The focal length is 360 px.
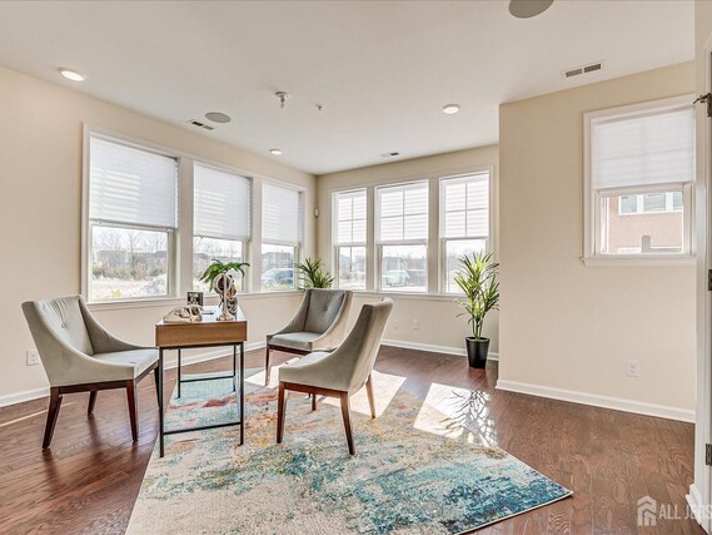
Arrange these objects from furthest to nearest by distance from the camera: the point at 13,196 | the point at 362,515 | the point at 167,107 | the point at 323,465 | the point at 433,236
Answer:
1. the point at 433,236
2. the point at 167,107
3. the point at 13,196
4. the point at 323,465
5. the point at 362,515

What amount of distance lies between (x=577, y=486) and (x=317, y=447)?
1.43 meters

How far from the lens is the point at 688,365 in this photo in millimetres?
2586

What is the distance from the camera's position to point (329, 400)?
120 inches

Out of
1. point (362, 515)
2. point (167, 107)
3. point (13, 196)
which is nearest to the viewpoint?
point (362, 515)

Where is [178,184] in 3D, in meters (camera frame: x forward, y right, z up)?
(4.19, -2.01, 0.94)

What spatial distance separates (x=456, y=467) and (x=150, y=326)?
3.40 meters

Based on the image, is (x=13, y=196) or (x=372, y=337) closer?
(x=372, y=337)

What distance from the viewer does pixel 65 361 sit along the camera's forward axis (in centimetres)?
224

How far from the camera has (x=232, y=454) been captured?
7.11ft

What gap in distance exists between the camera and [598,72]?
274 centimetres

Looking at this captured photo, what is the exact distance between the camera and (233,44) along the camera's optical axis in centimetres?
255

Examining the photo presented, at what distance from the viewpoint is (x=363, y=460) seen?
2.07 m

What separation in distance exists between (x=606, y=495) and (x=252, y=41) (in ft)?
11.2

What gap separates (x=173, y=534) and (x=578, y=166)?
141 inches

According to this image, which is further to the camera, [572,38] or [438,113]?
[438,113]

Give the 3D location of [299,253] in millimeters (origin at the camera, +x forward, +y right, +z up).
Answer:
(5895, -900, 222)

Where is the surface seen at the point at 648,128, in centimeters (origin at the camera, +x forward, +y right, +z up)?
(275, 231, 109)

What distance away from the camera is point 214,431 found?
2.46 meters

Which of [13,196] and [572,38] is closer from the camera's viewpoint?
[572,38]

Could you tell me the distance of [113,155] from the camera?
3.68 metres

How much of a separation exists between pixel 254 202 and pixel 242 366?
3.18 m

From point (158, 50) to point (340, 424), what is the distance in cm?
297
